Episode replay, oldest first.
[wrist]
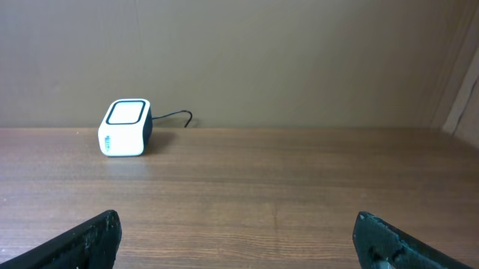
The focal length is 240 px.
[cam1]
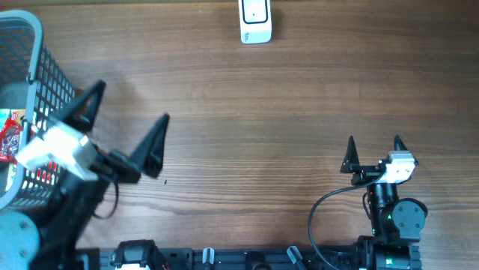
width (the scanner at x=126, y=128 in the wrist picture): 104 mm.
